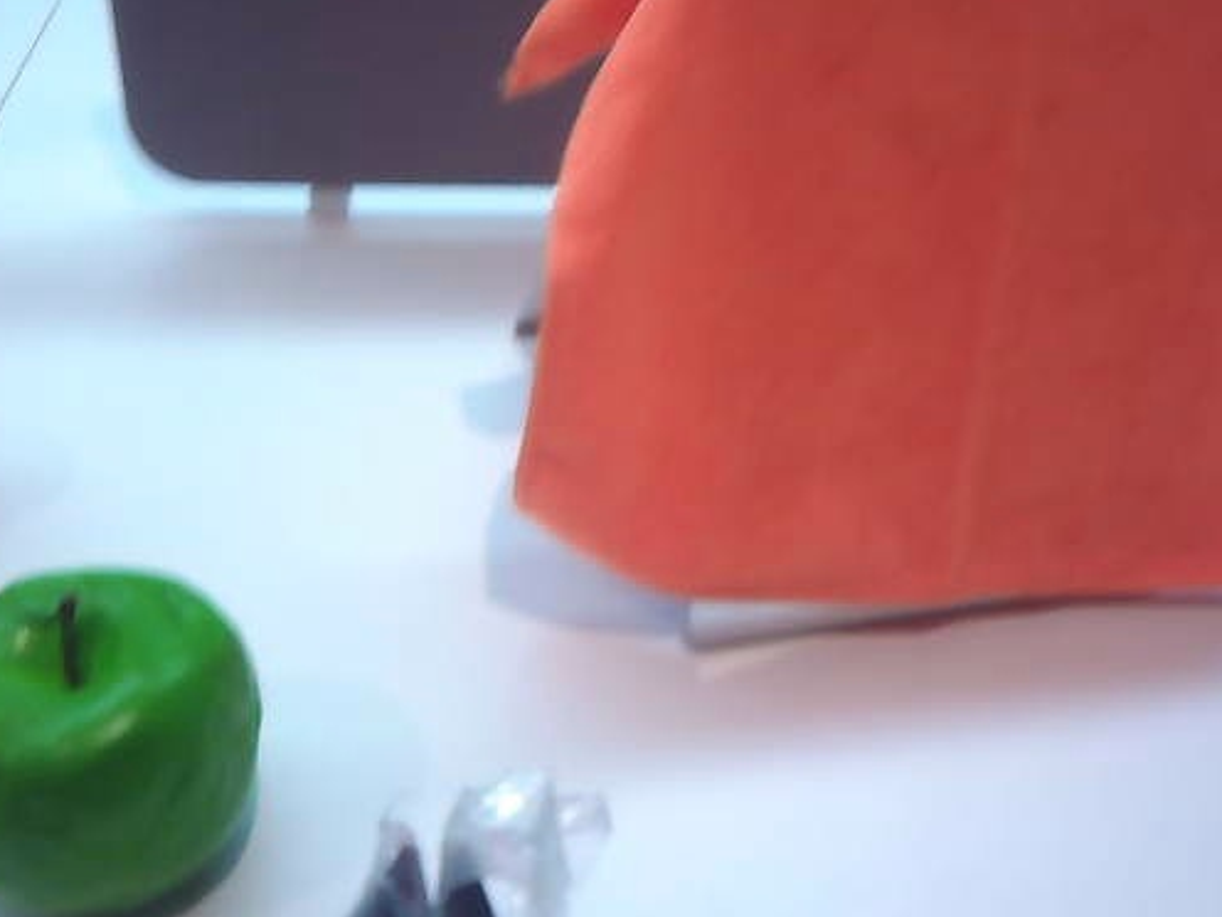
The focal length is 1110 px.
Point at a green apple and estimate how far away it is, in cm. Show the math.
Position in the image: (82, 718)
Edges: (80, 573), (80, 915)
Size in the image = 915 - 573 = 342 px
True size ≈ 7.9 cm
Depth = focal length · true size / size in the image = 1110 · 7.9 / 342 = 25.6 cm
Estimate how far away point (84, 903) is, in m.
0.26
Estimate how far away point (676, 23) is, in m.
0.30
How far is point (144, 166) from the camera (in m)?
0.67
